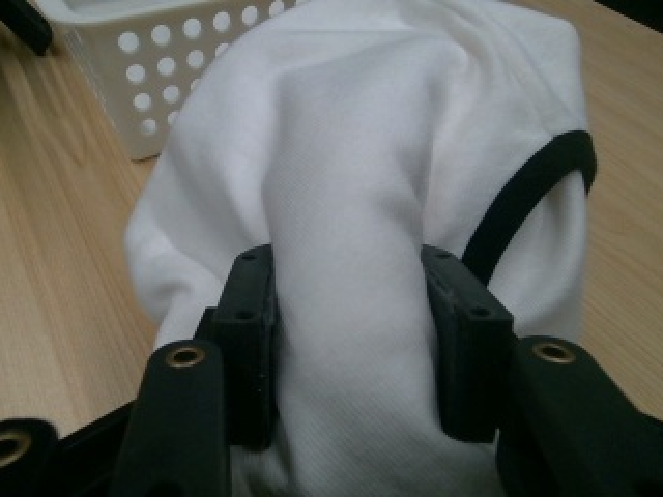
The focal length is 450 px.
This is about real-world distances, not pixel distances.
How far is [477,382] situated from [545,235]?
0.068 metres

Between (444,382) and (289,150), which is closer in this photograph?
(444,382)

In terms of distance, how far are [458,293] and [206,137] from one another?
7.6cm

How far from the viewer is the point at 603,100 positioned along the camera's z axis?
1.108 feet

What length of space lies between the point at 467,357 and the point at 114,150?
0.241 meters

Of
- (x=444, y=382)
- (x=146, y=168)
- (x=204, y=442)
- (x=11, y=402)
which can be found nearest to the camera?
(x=204, y=442)

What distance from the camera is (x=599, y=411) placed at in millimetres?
57

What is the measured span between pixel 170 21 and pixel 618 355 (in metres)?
0.245

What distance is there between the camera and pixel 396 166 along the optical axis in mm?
92

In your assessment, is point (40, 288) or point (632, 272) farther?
point (632, 272)

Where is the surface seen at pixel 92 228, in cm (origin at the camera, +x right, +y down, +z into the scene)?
(-11.8, -1.0, 21.5)

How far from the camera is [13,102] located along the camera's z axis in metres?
0.266

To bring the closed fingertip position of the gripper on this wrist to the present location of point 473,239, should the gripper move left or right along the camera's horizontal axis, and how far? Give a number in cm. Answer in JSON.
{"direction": "right", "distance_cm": 3.2}

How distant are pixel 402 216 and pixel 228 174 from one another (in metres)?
0.044

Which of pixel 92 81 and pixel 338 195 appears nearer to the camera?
pixel 338 195

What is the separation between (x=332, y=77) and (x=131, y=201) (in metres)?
0.159

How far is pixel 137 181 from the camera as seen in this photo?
0.238m

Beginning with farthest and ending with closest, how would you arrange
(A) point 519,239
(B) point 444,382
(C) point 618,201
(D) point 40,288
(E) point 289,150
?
(C) point 618,201 > (D) point 40,288 > (A) point 519,239 > (E) point 289,150 > (B) point 444,382

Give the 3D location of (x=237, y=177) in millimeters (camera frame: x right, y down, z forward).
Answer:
(-23, -17, 107)

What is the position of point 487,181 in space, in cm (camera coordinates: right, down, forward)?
(3.6, -1.6, 10.7)

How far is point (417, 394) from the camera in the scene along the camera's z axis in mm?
76

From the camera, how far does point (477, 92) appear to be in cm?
11.5

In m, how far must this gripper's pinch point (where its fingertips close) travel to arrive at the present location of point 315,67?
0.056

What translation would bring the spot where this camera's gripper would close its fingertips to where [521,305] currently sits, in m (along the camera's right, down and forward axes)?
(0.047, 0.008, 0.005)

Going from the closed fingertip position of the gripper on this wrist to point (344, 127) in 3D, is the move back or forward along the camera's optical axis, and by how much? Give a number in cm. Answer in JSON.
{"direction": "back", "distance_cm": 1.9}

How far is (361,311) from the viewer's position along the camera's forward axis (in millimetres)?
79

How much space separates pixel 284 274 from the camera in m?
0.087
